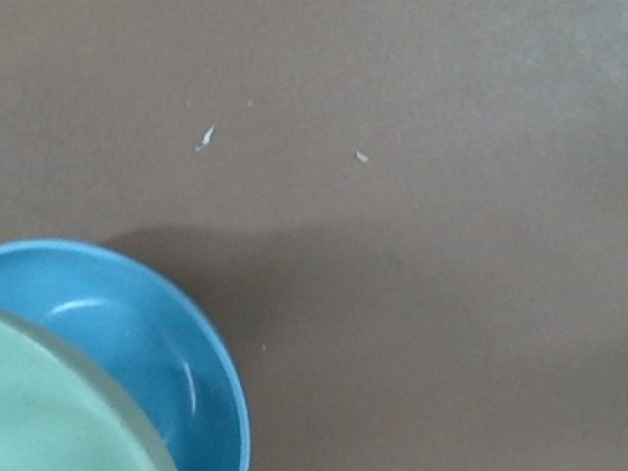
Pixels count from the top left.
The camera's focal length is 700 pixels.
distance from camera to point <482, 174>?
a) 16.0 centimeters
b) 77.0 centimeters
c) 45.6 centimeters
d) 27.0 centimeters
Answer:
d)
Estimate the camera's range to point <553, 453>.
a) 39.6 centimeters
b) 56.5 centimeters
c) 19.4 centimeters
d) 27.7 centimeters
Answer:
d)
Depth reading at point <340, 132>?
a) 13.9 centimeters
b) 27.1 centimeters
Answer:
b)
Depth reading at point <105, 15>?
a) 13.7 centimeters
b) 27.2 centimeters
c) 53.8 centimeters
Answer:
b)
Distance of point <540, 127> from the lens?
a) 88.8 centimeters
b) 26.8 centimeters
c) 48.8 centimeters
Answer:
b)
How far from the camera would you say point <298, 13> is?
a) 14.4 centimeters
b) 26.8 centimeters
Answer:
b)
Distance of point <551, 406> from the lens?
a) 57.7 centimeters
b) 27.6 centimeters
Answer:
b)
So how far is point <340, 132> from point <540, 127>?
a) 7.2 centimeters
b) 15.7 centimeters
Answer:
a)
